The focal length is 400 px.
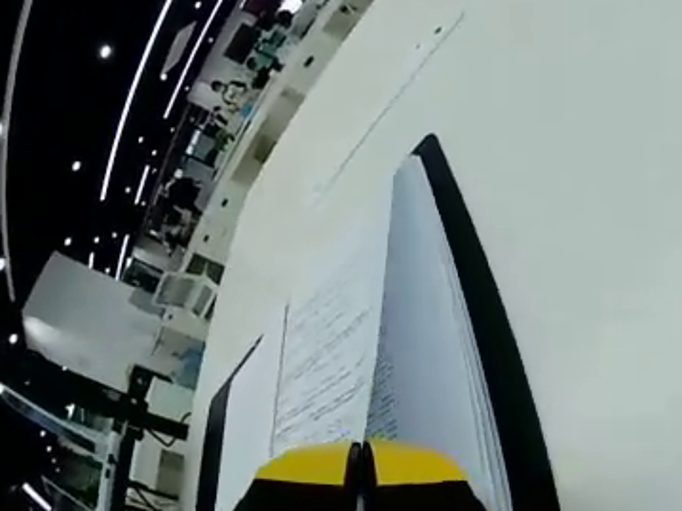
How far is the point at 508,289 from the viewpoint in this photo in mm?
159

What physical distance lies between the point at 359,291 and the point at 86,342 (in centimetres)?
472.4

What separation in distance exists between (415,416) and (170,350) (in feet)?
14.655

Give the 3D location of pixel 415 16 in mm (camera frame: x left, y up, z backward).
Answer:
(-97, 324, -465)

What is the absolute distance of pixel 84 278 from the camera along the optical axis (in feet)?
14.229

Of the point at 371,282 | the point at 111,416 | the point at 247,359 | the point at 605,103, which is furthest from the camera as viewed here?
the point at 111,416

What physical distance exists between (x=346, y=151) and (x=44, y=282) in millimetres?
5129

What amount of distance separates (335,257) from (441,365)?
175mm

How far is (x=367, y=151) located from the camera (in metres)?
0.394

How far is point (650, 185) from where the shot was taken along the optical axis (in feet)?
0.369

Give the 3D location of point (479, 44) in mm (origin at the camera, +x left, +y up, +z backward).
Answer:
(-108, 168, -273)

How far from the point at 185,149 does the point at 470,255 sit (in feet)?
20.182

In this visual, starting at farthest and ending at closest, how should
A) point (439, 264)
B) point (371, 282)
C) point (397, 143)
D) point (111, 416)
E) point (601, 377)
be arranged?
1. point (111, 416)
2. point (397, 143)
3. point (371, 282)
4. point (439, 264)
5. point (601, 377)

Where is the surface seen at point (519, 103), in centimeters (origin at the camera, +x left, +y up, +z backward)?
(-10.2, 8.8, -20.2)

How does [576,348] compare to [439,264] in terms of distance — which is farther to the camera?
[439,264]

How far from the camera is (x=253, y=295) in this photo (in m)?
0.568

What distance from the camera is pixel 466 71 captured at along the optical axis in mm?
275

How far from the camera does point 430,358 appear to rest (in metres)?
0.174

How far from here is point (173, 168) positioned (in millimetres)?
5612

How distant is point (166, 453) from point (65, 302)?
3300mm

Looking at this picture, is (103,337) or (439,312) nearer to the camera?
(439,312)

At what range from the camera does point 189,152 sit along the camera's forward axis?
5.546 meters

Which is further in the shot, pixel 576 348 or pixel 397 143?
pixel 397 143
